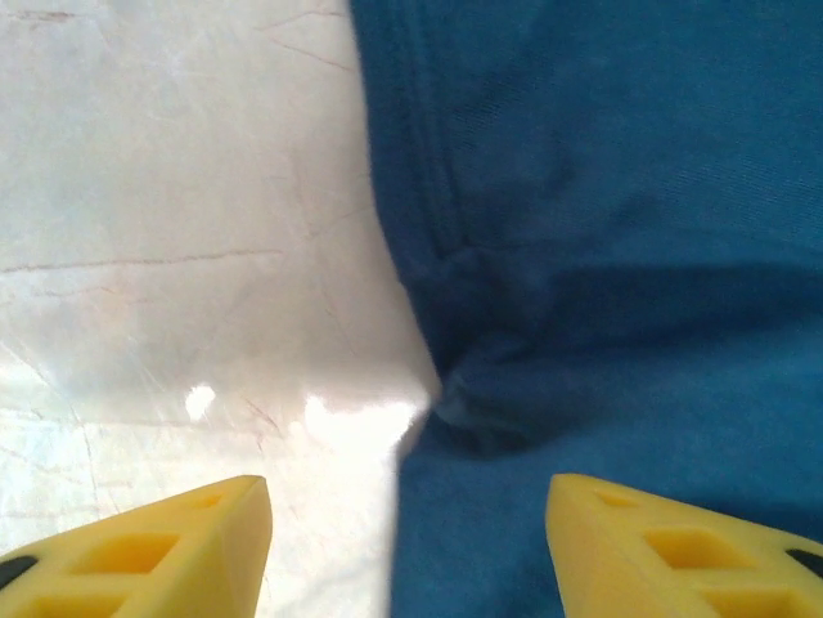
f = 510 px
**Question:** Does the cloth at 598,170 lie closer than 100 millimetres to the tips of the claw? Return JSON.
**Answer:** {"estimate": true}

